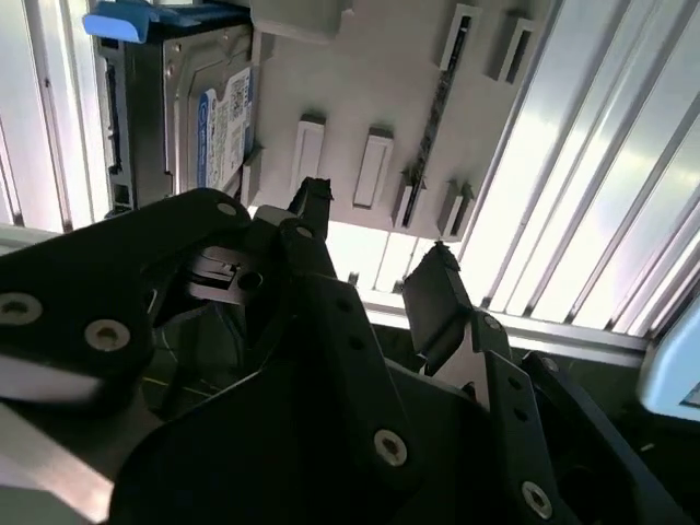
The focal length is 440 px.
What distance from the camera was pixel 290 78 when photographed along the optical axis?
0.28 metres

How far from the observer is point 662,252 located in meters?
0.35

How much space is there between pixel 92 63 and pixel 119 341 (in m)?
0.30

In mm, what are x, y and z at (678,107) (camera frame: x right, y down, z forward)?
(225, -104, 292)

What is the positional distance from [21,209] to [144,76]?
283 mm

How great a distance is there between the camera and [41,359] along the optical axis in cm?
5.5

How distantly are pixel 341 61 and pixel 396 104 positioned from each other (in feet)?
0.15

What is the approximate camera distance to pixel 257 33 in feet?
0.77

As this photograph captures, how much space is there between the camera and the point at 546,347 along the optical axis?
1.334 feet

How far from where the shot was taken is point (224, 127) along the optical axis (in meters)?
0.22

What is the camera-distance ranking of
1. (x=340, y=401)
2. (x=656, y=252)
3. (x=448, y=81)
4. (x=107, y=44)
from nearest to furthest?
1. (x=340, y=401)
2. (x=107, y=44)
3. (x=448, y=81)
4. (x=656, y=252)

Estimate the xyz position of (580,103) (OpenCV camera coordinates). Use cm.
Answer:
(15.8, -10.7, 29.3)

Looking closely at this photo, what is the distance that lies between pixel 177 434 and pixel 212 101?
17.0 cm

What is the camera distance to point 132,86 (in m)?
0.15

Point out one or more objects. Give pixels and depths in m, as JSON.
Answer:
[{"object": "disk", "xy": [213, 121], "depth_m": 0.203}]

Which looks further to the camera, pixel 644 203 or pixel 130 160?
pixel 644 203

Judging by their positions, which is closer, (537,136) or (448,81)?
(448,81)

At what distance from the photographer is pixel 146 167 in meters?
0.16
